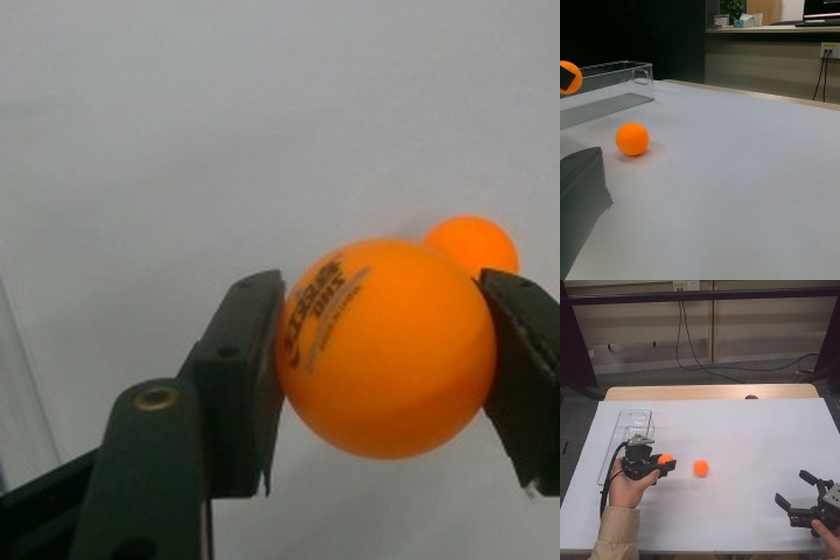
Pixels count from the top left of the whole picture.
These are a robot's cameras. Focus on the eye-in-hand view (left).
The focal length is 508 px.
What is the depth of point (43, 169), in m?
0.20
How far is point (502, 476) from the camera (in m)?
0.18
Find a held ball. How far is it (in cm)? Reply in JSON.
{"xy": [385, 346], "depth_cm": 7.6}
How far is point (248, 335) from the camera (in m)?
0.08
